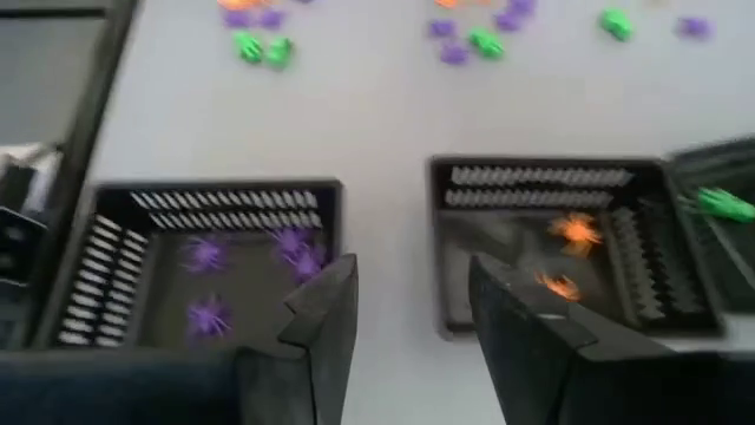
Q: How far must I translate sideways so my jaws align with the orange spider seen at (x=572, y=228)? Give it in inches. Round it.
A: 5 in to the right to line up with the orange spider seen at (x=572, y=228).
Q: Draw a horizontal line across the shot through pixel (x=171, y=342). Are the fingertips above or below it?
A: The fingertips appear above pixel (x=171, y=342) in the shot.
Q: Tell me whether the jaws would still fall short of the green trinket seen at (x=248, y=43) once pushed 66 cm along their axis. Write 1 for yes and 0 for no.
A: 0
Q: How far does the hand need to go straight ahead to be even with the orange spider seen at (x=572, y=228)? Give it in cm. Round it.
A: The orange spider seen at (x=572, y=228) is 16 cm ahead.
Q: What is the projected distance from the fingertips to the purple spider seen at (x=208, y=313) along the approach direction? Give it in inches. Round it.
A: Roughly 5 in.
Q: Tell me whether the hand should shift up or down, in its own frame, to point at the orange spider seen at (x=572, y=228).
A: In the gripper frame, pointing straight at the orange spider seen at (x=572, y=228) requires the gripper to move down.
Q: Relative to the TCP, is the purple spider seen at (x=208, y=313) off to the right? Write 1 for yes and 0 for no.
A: 0
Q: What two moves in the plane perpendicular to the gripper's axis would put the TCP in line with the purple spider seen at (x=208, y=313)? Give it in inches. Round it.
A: The in-plane displacement from the gripper axis to the purple spider seen at (x=208, y=313) amounts to 5 in to the left and 4 in down.
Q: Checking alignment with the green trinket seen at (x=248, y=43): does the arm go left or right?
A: Pretty sure it's left.
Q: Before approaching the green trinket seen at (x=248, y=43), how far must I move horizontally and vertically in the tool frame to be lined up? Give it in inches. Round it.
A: To line the gripper up with the green trinket seen at (x=248, y=43) in its own frame, it should move 5 in to the left and 3 in up.
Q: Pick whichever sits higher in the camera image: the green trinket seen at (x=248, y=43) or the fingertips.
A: In the camera image, the green trinket seen at (x=248, y=43) appears higher than the fingertips.
